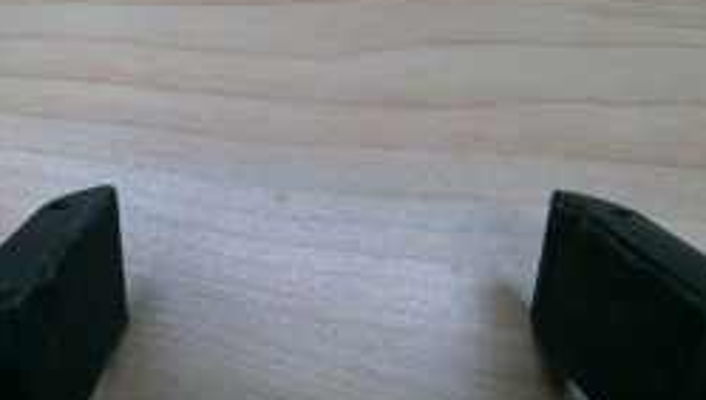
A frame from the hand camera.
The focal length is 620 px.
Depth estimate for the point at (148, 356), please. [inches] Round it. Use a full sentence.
The distance from the camera to the point at (148, 356) is 4 inches.
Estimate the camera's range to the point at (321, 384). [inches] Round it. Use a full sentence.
The point at (321, 384) has a depth from the camera of 4 inches.
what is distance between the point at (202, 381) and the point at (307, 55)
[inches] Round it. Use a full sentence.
The point at (202, 381) and the point at (307, 55) sit about 3 inches from each other.
